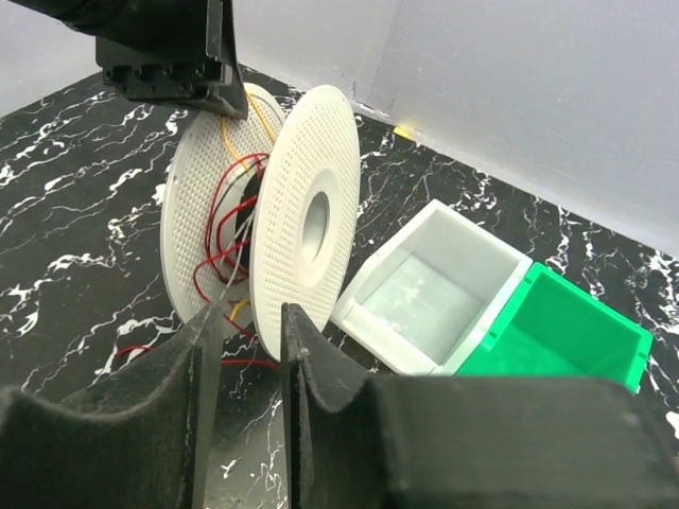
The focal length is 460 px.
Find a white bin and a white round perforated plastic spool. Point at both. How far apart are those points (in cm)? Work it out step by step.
White bin: at (420, 302), depth ≈ 50.9 cm
White round perforated plastic spool: at (296, 207), depth ≈ 29.5 cm
Gap across the image ≈ 16.9 cm
Depth gap = 50.9 - 29.5 = 21.4 cm
Distance = √(gap across the image² + depth gap²) = √(16.9² + 21.4²) = 27.3 cm
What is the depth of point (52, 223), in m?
0.505
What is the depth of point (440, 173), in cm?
68.0
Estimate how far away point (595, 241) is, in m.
0.633
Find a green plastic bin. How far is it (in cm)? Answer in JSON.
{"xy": [558, 334], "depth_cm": 47.7}
